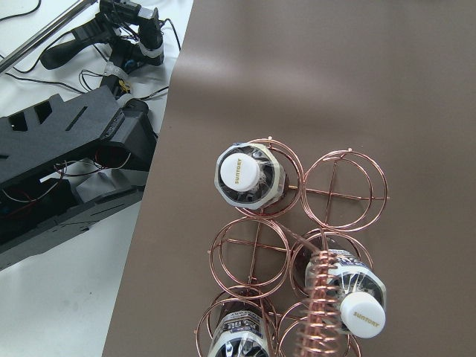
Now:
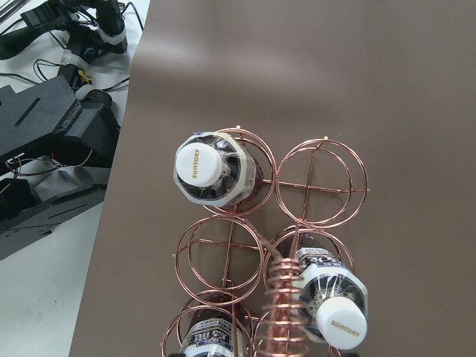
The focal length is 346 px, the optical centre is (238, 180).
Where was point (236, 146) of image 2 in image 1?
[270, 155]
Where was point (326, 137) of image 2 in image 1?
[350, 149]
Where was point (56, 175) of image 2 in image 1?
[95, 176]
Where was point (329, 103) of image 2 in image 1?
[353, 116]
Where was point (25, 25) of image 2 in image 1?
[72, 38]
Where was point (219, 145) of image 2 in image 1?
[255, 154]
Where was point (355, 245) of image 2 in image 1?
[374, 249]
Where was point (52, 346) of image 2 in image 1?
[86, 334]
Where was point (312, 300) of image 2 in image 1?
[336, 295]
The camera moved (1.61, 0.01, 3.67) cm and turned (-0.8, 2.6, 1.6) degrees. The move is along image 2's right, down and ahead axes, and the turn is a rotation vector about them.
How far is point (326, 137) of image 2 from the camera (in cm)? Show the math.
Match in image 1: (350, 149)
Lens distortion: small
Corrected for the turn = (350, 149) rotated by (0.8, -2.6, -1.6) degrees = (332, 142)
Shift in x = 332 - 326 = 6 px, too small to triangulate
Estimated depth ≈ 44.0 cm
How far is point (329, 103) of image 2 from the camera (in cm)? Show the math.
Match in image 1: (353, 116)
Lens distortion: small
Corrected for the turn = (353, 116) rotated by (0.8, -2.6, -1.6) degrees = (334, 109)
Shift in y = 109 - 103 = 6 px, too small to triangulate
Estimated depth ≈ 44.8 cm
